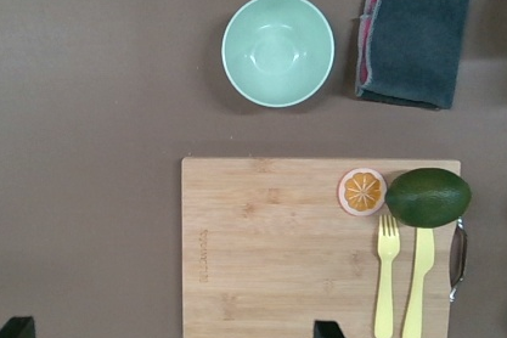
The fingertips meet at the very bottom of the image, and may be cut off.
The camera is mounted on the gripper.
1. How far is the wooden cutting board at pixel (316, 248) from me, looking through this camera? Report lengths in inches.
22.4 inches
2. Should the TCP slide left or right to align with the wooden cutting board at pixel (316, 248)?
right
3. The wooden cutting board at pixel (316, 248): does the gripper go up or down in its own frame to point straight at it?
down
